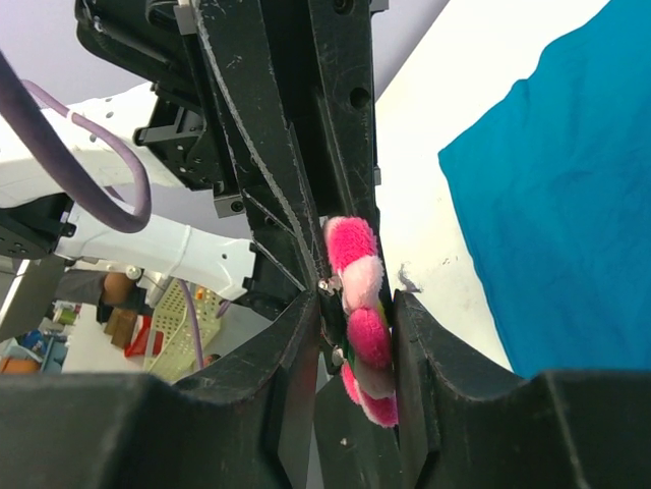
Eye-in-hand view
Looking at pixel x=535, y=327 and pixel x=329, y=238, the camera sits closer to pixel x=329, y=238.
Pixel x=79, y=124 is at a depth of 0.330 meters.
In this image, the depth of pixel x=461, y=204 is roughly 0.481 meters.
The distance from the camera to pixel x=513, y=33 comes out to 0.500 meters.
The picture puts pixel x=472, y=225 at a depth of 0.454 meters.
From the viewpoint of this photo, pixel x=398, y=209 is 0.585 meters away.
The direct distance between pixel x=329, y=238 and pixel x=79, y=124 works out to 0.269 meters.
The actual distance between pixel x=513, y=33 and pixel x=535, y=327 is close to 0.353 meters.
